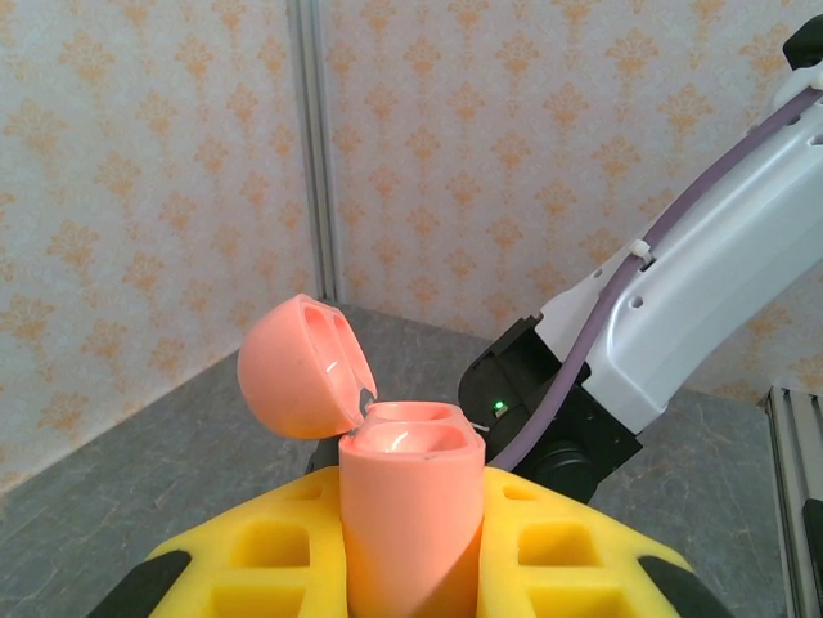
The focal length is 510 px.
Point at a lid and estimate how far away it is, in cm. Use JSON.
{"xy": [304, 374], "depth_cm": 6.5}
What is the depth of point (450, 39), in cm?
70.1
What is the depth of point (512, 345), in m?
0.26
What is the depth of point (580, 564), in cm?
6.7
